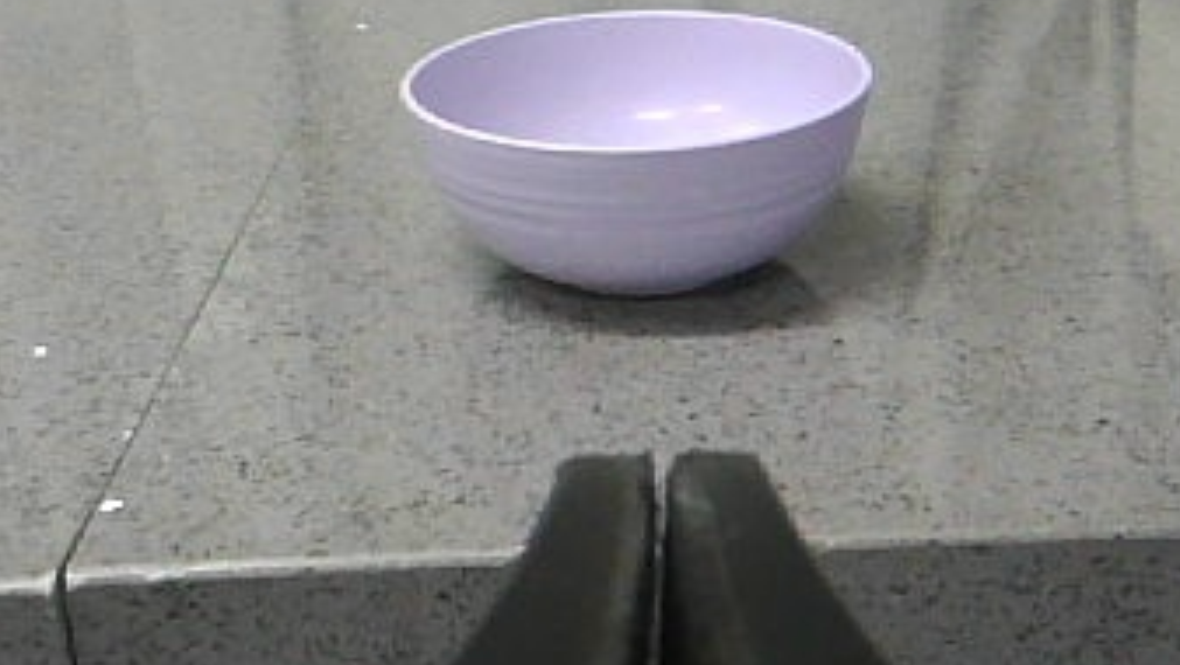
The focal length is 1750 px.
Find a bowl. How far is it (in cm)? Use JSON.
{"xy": [632, 152], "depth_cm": 43.6}
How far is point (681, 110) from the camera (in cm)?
55.4
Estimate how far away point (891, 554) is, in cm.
37.3
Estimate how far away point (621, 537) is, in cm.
10.3
